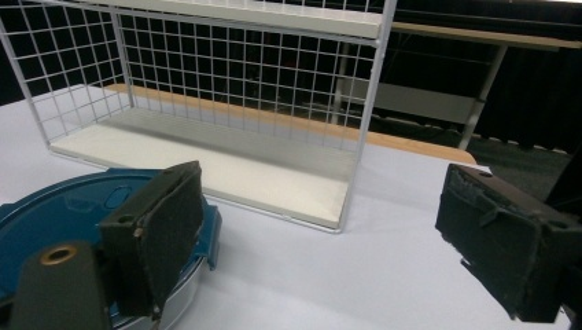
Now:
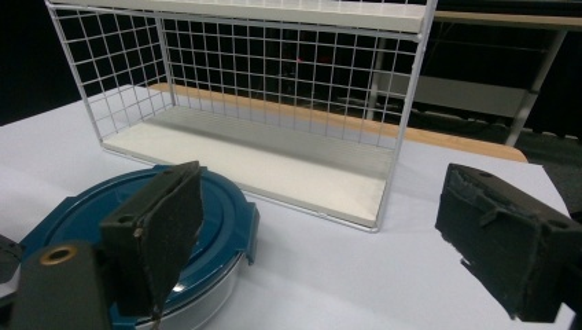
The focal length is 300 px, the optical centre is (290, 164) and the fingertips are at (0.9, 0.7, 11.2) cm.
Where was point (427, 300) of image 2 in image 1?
[390, 299]
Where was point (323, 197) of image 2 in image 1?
[287, 199]
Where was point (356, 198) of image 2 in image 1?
[319, 200]
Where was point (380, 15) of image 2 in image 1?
[341, 20]
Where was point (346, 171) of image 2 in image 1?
[310, 173]
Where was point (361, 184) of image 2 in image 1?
[325, 187]
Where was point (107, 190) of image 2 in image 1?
[54, 195]
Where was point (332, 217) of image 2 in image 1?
[296, 220]
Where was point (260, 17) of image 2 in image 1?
[223, 17]
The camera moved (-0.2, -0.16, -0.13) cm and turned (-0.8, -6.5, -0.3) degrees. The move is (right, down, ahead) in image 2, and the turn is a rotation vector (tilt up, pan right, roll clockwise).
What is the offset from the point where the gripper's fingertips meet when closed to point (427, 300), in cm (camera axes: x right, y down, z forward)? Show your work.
Same point in image 1: (390, 299)
Lens distortion: small
Corrected for the turn = (390, 299) rotated by (0.8, 6.5, 0.3) degrees = (428, 301)
Parallax in x = 428 − 427 = 1 px, too small to triangulate
Depth by eye ≈ 24.3 cm
Right of the camera = (x − centre x) × depth ÷ focal length = (427 − 290) × 24.3 ÷ 300 = 11.1 cm
Down from the camera = (y − centre y) × depth ÷ focal length = (300 − 164) × 24.3 ÷ 300 = 11.0 cm
Offset = (right, down, depth) − fingertips = (11.1, 11.0, 24.3) − (0.9, 0.7, 11.2) = (10.2, 10.3, 13.1) cm
Would closing now pinch that exact spot? no
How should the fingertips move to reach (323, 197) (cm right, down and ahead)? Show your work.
Same point in image 1: (287, 199)
Lens distortion: small
Corrected for the turn = (287, 199) rotated by (0.8, 6.5, 0.3) degrees = (321, 195)
Parallax in x = 321 − 323 = -2 px, too small to triangulate
Depth by eye ≈ 33.0 cm
Right of the camera = (x − centre x) × depth ÷ focal length = (323 − 290) × 33.0 ÷ 300 = 3.6 cm
Down from the camera = (y − centre y) × depth ÷ focal length = (197 − 164) × 33.0 ÷ 300 = 3.6 cm
Offset = (right, down, depth) − fingertips = (3.6, 3.6, 33.0) − (0.9, 0.7, 11.2) = (2.7, 2.9, 21.8) cm
Would closing now pinch that exact spot? no
